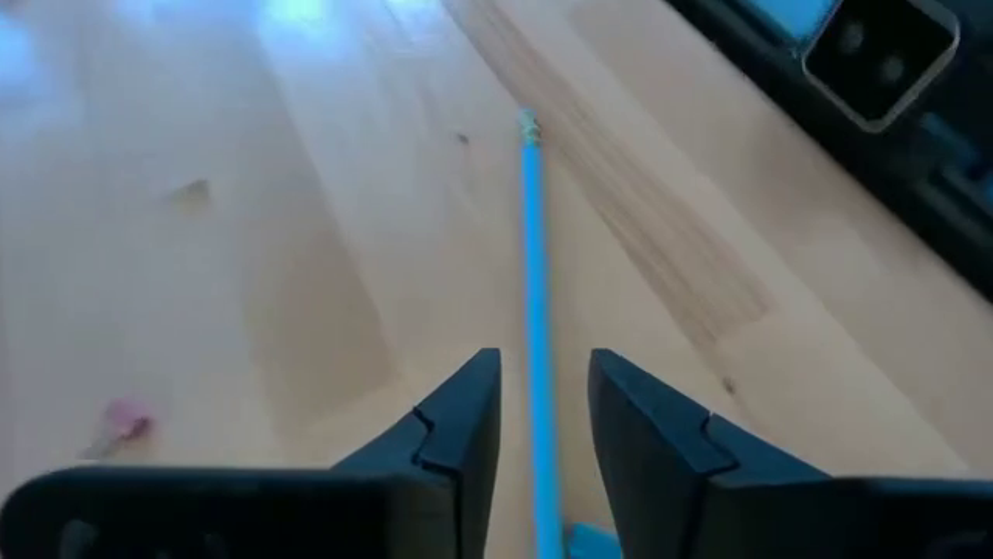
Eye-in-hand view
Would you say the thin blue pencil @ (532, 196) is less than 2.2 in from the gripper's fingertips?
No
